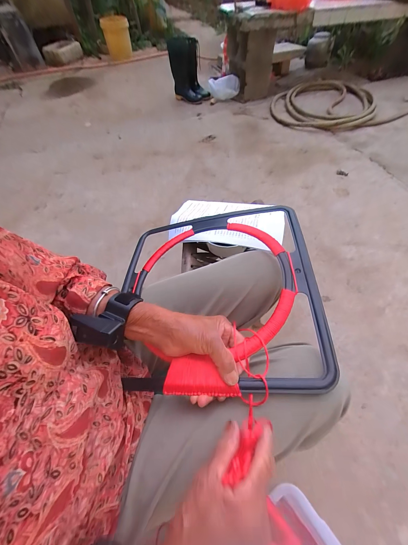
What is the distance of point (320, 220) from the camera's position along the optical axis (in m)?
0.971

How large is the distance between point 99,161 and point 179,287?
1385mm

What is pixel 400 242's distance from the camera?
0.890 m

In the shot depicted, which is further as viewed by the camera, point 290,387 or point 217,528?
point 290,387

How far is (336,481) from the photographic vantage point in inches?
22.03

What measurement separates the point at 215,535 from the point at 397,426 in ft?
2.289

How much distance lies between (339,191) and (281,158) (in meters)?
0.351

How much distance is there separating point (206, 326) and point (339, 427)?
0.579 metres

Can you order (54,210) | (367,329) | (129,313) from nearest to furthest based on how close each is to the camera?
(129,313) < (367,329) < (54,210)

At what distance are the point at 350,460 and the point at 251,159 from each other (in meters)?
1.258

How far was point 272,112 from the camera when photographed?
4.792 ft

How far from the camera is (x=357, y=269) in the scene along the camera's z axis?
33.47 inches

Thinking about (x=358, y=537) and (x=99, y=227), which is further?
(x=99, y=227)

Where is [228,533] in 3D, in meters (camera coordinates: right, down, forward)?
(0.020, 0.210, 0.179)

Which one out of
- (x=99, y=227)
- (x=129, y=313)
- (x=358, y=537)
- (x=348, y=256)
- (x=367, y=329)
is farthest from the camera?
(x=99, y=227)

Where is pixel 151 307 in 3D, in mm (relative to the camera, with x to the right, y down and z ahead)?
(-72, 47, 301)

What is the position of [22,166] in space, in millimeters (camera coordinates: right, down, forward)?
(-1193, -693, 1454)

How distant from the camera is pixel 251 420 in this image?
0.776 feet

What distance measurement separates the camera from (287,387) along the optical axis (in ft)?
0.849

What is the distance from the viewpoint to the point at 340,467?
0.565m

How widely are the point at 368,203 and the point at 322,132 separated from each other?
0.614 m

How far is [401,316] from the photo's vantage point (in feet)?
2.435

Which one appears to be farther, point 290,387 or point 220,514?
point 290,387
